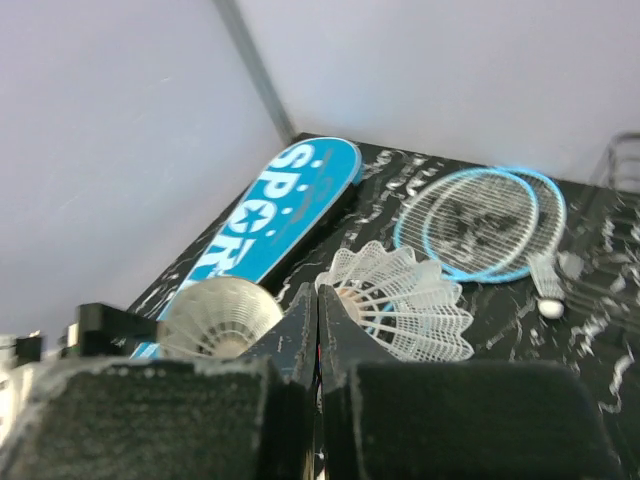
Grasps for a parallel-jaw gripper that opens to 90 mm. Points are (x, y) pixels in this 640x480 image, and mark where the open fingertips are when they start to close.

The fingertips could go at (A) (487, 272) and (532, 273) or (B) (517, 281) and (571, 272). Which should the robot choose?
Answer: B

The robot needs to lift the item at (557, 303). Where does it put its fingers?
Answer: [[524, 286], [570, 282]]

